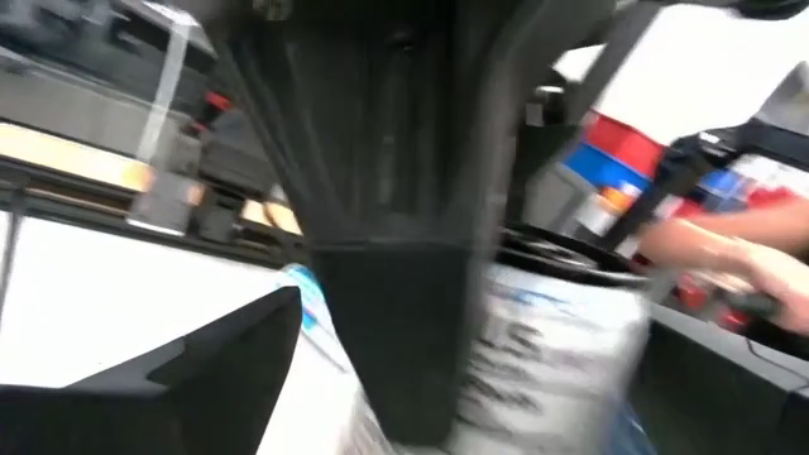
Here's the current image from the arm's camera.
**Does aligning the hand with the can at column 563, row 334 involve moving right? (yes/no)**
Yes

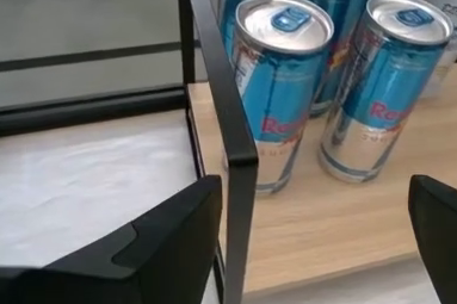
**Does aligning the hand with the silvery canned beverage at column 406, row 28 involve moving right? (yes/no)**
Yes

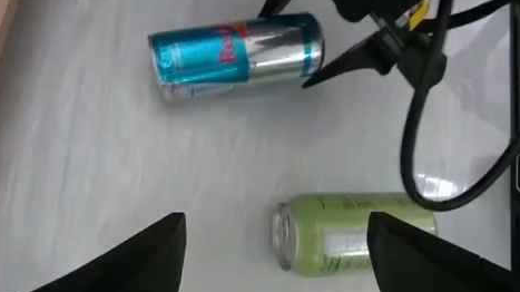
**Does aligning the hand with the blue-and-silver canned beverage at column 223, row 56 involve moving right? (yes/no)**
No

